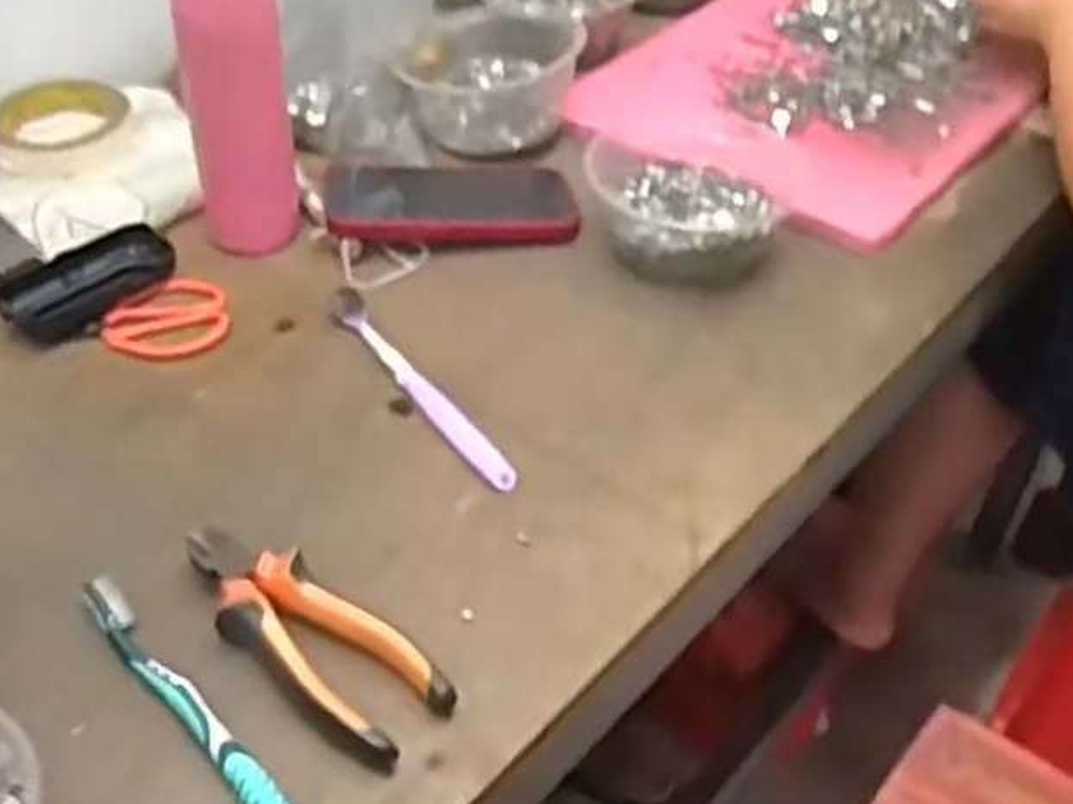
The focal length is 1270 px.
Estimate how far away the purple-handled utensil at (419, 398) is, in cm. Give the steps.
Opposite edges: (335, 293), (511, 490)
Physical span: about 15.0 cm
Apparent span = sqrt((511 - 335)^2 + (490 - 293)^2) = 264 px
Depth = focal length * physical span / apparent span = 1270 * 15.0 / 264 = 72.2 cm
